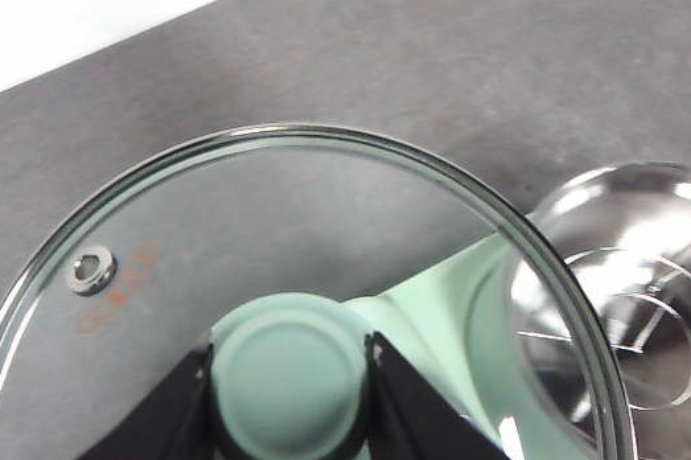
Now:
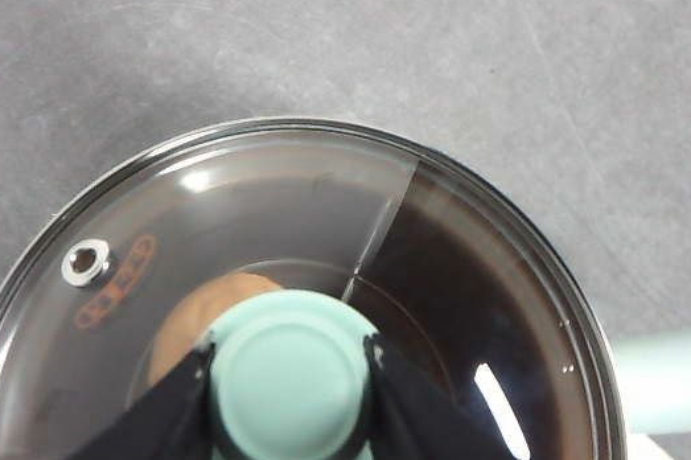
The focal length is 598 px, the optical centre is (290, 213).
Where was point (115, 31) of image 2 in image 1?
[462, 71]
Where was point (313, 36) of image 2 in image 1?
[614, 104]
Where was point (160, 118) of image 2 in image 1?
[491, 139]
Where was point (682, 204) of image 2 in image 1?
out of view
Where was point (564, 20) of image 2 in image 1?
out of view
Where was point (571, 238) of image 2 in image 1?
out of view
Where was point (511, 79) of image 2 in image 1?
out of view
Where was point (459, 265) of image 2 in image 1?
out of view
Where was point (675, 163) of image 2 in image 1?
out of view
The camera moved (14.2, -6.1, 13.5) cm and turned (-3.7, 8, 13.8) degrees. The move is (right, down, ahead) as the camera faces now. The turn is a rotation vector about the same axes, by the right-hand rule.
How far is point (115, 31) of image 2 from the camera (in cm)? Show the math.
Same point in image 1: (462, 71)
Lens distortion: small
Without the rotation = (462, 71) rotated by (3.7, -8, -13.8) degrees = (335, 7)
Disparity in x = 335 - 115 = 220 px
Pixels from centre = 335 - 290 = 45 px
Depth = (focal length * move right - pixels from centre * move ahead) / disparity = (598 * 14.2 - 45 * 13.5) / 220 = (8491.6 - 607.5) / 220 = 7884.1 / 220 = 35.8 cm
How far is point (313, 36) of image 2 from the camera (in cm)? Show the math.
Same point in image 1: (614, 104)
Lens distortion: small
Without the rotation = (614, 104) rotated by (3.7, -8, -13.8) degrees = (481, 10)
Disparity in x = 481 - 313 = 168 px
Pixels from centre = 481 - 290 = 191 px
Depth = (focal length * move right - pixels from centre * move ahead) / disparity = (598 * 14.2 - 191 * 13.5) / 168 = (8491.6 - 2578.5) / 168 = 5913.1 / 168 = 35.2 cm
